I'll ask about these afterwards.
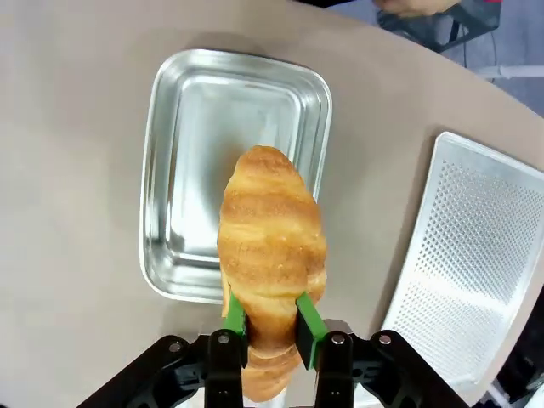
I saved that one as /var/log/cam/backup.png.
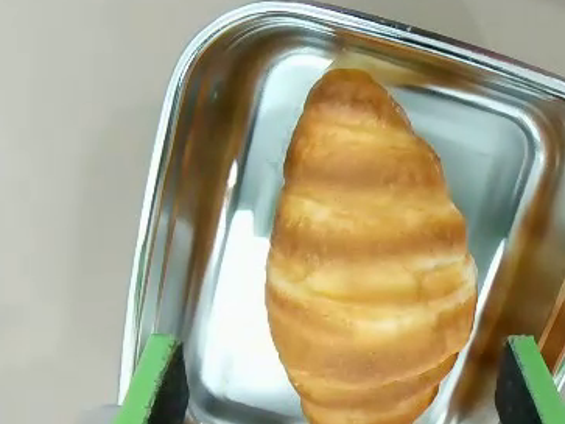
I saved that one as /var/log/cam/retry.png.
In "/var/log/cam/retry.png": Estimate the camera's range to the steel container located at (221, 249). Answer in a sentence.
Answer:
From where the picture was taken, the steel container located at (221, 249) is about 0.202 metres away.
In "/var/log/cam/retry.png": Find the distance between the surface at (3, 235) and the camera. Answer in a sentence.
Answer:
The surface at (3, 235) lies at roughly 0.228 metres from the camera.
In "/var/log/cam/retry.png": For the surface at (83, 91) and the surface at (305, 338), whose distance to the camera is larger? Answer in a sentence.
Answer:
Comparing the surface at (305, 338) and the surface at (83, 91), the more distant object is the surface at (83, 91).
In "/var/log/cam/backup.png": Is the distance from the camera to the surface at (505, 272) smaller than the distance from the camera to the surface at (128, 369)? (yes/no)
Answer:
No
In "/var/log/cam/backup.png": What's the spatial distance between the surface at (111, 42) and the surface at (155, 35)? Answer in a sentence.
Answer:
A string stretched from the surface at (111, 42) to the surface at (155, 35) would measure 0.041 metres.
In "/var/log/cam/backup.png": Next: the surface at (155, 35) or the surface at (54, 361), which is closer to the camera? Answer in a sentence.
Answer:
Of the surface at (155, 35) and the surface at (54, 361), the lower depth value goes to the surface at (155, 35).
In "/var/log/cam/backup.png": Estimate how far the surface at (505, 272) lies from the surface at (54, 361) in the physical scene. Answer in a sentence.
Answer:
A string stretched from the surface at (54, 361) to the surface at (505, 272) would measure 0.650 metres.
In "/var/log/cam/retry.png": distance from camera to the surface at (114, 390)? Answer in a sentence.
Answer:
Relative to the camera, the surface at (114, 390) sits at a depth of 0.246 metres.
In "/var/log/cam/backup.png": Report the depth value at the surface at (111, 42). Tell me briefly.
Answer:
The depth of the surface at (111, 42) is 0.212 metres.
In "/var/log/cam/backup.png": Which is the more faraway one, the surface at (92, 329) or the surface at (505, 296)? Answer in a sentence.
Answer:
From the camera's viewpoint, the farther of the surface at (92, 329) and the surface at (505, 296) is the surface at (505, 296).
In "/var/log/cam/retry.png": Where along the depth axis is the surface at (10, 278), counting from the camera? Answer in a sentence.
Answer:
The distance from the camera to the surface at (10, 278) is 0.235 metres.
